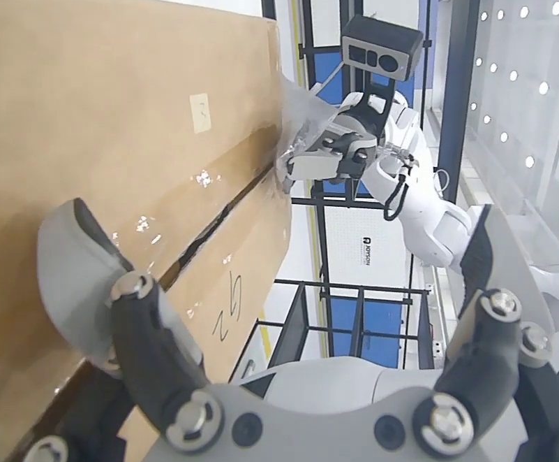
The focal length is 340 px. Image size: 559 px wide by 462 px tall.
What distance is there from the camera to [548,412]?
0.067m

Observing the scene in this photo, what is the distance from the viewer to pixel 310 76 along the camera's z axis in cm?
300.9

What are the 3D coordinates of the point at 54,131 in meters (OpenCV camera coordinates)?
(-0.069, -0.030, 0.105)

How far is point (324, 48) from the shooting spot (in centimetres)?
282.6

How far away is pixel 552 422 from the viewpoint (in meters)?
0.065

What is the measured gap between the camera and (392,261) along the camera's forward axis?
3623 millimetres

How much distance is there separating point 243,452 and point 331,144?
0.281 m

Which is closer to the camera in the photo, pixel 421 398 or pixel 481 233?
pixel 421 398

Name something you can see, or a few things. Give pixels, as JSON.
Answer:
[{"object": "closed cardboard box", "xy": [66, 85]}]

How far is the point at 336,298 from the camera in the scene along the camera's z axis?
3800mm

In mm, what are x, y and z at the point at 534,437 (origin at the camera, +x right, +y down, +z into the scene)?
(55, 46, 69)

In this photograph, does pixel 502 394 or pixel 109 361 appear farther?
pixel 109 361

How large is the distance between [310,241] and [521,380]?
363.0cm

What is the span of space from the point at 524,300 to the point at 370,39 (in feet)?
0.834

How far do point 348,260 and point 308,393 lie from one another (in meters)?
3.267

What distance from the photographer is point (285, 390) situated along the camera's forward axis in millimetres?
606

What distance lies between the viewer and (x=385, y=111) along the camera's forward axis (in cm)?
34.0
